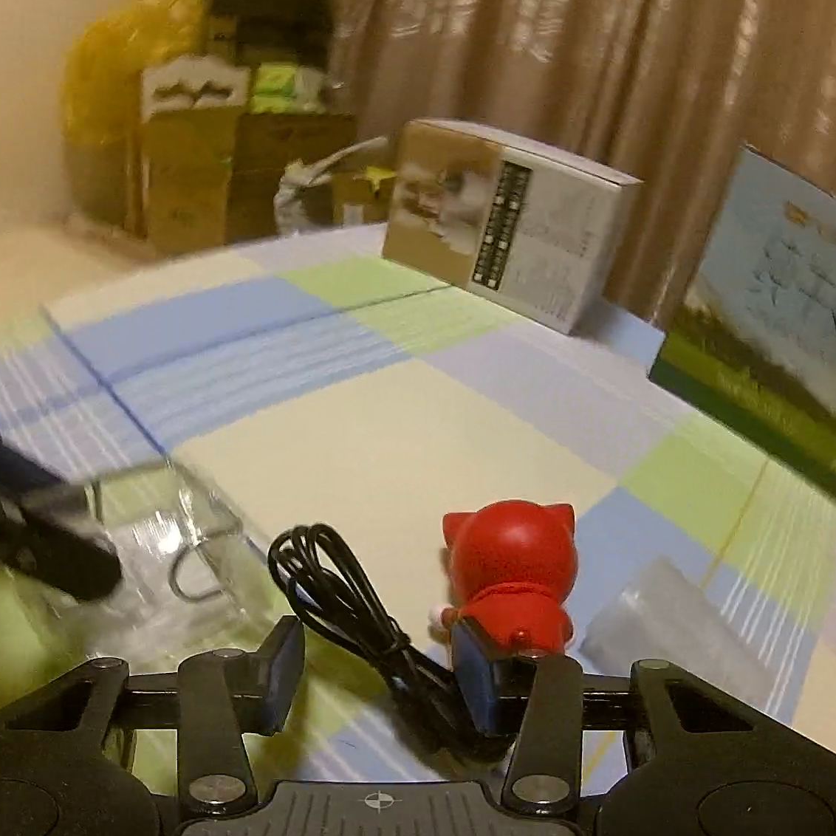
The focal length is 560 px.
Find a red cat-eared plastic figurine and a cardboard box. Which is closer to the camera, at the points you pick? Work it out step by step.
Red cat-eared plastic figurine: pixel (512, 554), depth ~ 17.3 cm
Cardboard box: pixel (521, 221), depth ~ 37.2 cm
Depths: 17.3 < 37.2
Closer to the camera: red cat-eared plastic figurine
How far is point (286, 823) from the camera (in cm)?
5.2
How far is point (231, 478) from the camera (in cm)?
22.4
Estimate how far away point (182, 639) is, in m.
0.153
